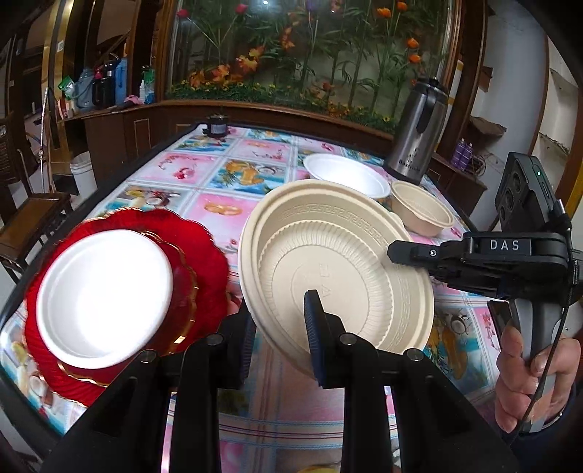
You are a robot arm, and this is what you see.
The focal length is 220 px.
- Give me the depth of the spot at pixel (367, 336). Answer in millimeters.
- 145 millimeters.
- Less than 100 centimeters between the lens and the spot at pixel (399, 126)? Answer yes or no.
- Yes.
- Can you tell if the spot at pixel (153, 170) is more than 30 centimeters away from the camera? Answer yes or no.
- Yes.
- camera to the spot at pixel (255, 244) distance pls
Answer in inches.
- 4.7 inches.
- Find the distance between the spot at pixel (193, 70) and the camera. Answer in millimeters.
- 1040 millimeters.
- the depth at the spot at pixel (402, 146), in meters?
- 0.509 meters.
